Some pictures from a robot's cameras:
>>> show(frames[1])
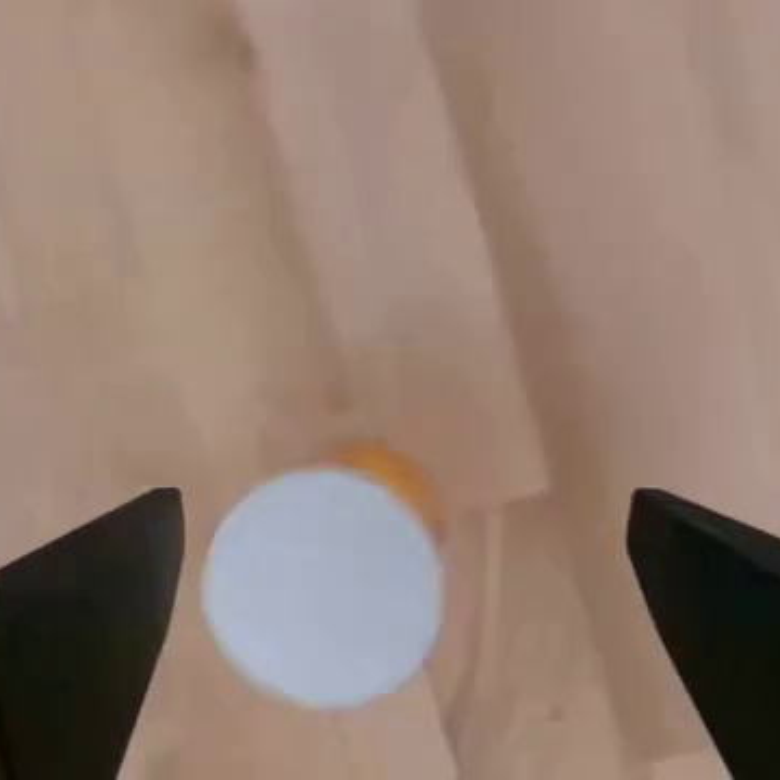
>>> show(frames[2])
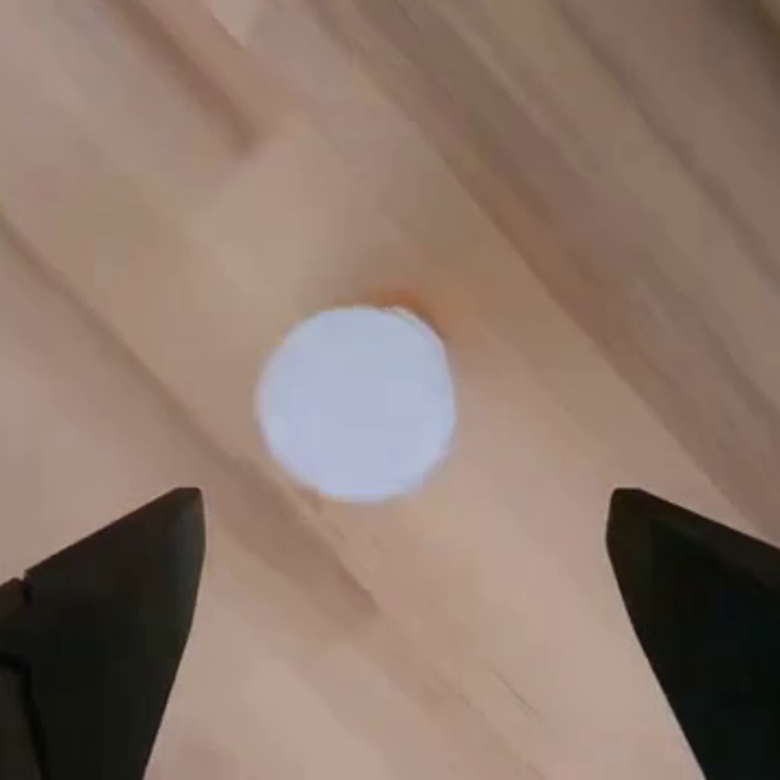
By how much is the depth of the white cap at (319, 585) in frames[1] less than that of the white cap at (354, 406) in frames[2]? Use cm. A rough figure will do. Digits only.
3

